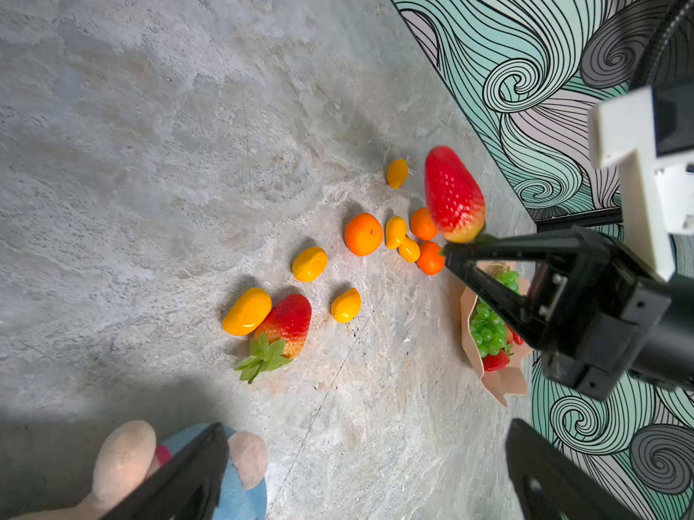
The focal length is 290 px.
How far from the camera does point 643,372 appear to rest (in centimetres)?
14.4

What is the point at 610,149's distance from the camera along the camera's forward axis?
0.437ft

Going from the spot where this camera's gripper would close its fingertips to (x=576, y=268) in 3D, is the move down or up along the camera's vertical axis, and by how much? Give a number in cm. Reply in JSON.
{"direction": "up", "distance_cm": 4.8}

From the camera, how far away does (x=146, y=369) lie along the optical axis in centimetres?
20.1

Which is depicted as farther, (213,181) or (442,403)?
(442,403)

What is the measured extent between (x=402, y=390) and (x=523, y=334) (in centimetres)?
22.3

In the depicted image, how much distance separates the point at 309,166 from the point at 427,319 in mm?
254

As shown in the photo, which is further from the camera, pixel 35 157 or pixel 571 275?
pixel 35 157

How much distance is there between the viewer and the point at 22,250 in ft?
0.563

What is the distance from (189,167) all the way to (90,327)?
0.384ft

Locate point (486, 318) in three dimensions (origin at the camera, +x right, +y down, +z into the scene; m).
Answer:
(0.234, 0.093, 0.471)

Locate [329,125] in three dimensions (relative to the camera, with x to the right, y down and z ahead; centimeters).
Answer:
(-1.8, -13.7, 32.1)

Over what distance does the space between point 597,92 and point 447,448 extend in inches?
24.28

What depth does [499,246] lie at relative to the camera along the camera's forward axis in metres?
0.179

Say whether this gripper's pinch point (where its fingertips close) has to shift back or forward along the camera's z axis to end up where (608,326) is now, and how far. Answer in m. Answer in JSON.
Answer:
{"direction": "forward", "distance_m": 0.034}

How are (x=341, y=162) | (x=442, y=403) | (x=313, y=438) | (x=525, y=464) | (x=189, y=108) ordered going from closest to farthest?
(x=525, y=464) → (x=189, y=108) → (x=313, y=438) → (x=341, y=162) → (x=442, y=403)

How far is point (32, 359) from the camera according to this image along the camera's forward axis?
0.557 feet

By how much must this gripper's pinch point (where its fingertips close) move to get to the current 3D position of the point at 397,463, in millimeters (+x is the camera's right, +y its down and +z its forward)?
(56, 181, 255)

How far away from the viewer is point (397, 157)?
1.306 feet

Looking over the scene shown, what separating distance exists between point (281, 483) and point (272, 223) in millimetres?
213

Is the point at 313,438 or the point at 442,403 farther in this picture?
the point at 442,403

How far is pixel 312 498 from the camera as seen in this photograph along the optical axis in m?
0.271

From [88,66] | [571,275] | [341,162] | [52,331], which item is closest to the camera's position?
[571,275]

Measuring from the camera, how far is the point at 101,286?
0.627ft

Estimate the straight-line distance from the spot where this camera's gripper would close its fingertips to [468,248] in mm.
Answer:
137

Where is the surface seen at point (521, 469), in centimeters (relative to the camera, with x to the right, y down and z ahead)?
(5.1, 5.7, 8.0)

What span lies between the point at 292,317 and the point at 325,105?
0.215 metres
